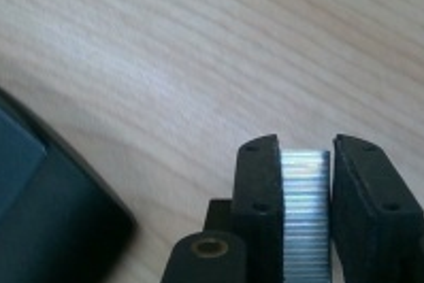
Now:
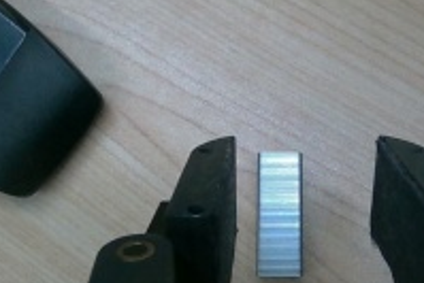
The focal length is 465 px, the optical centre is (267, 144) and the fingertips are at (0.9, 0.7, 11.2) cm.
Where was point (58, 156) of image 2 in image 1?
out of view
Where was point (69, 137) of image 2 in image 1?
[97, 270]
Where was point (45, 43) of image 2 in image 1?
[67, 159]
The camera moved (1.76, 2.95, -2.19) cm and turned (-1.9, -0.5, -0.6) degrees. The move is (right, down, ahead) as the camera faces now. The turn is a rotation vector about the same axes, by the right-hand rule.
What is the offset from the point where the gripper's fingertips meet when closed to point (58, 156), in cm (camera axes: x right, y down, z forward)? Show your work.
Match in image 1: out of view, so can't triangulate
Depth ≈ 13.8 cm
Right of the camera = (x - centre x) × depth / focal length = (58 - 267) × 13.8 / 465 = -6.2 cm
Down from the camera = (y - centre y) × depth / focal length = (156 - 144) × 13.8 / 465 = 0.4 cm
Offset = (right, down, depth) - fingertips = (-6.2, 0.4, 13.8) - (0.9, 0.7, 11.2) = (-7.1, -0.3, 2.6) cm
Between the fingers? no
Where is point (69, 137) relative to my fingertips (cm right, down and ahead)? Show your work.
Match in image 1: (97, 270)
Lens distortion: small
With the camera's turn undone = (97, 270) rotated by (1.9, 0.5, 0.6) degrees = (102, 251)
Shift in y = 251 - 137 = 114 px
Pixels from centre = 251 - 144 = 107 px
Depth = (focal length × move down - pixels from centre × move ahead) / shift = (465 × 2.95 - 107 × (-2.19)) / 114 = (1371.75 - (-234.33)) / 114 = 1606.08 / 114 = 14.1 cm
Right of the camera = (x - centre x) × depth / focal length = (69 - 267) × 14.1 / 465 = -6.0 cm
Down from the camera = (y - centre y) × depth / focal length = (137 - 144) × 14.1 / 465 = -0.2 cm
Offset = (right, down, depth) - fingertips = (-6.0, -0.2, 14.1) - (0.9, 0.7, 11.2) = (-6.9, -0.9, 2.9) cm
Between the fingers? no
